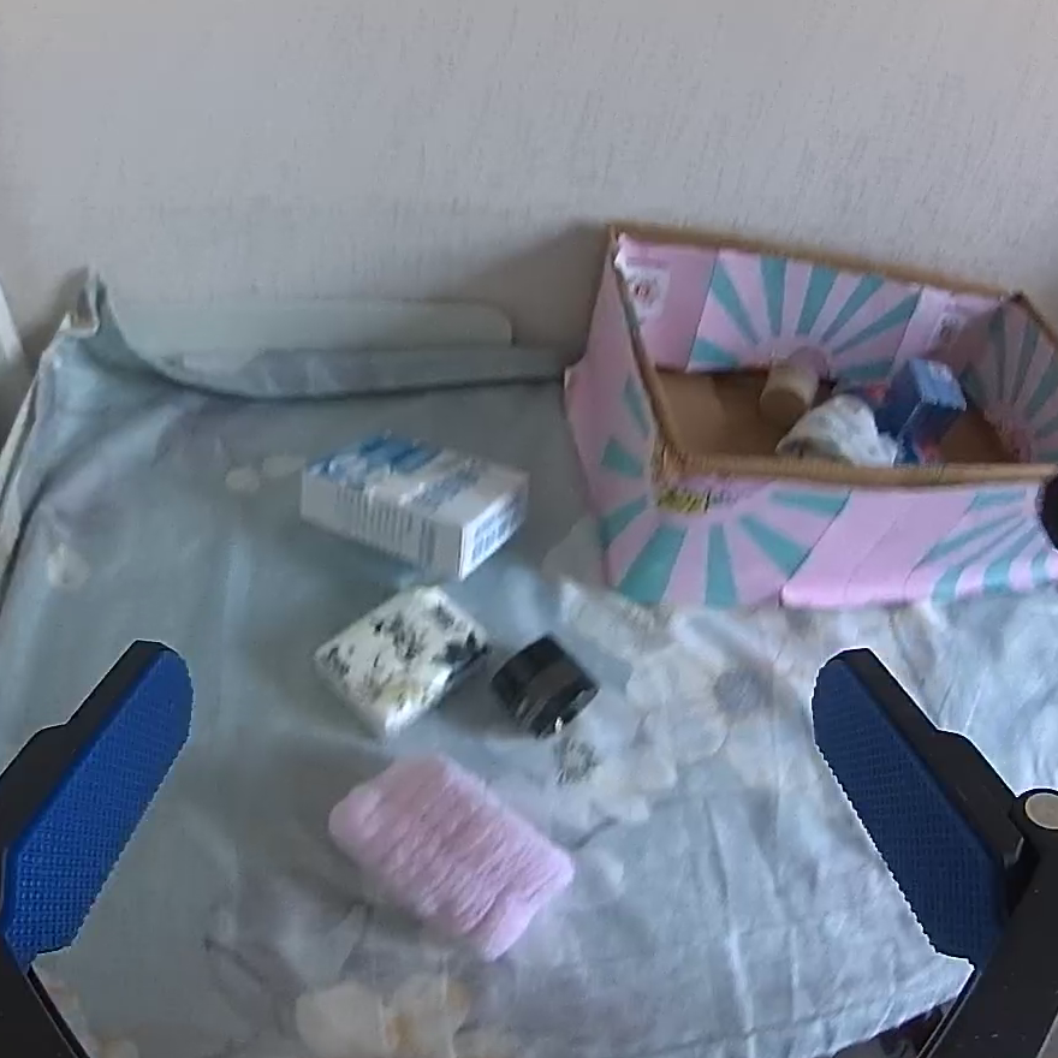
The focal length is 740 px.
> Is the small black jar located at column 544, row 687 more than 10 cm wide from edge to edge?
A. No
B. Yes
A
> left or right: which way does the big box located at column 818, row 536 go to reach the cloth located at column 289, row 1005?
A. right
B. left
B
> Moving the small black jar located at column 544, row 687 horizontally to reach the big box located at column 818, row 536: right or left?
A. right
B. left
A
> The cloth located at column 289, row 1005 is the goal: which vertical direction on screen gets the small black jar located at column 544, row 687 there?
A. down
B. up
A
> In image coordinates, must the big box located at column 818, row 536 move up or down to reach the cloth located at column 289, row 1005?
A. up
B. down
B
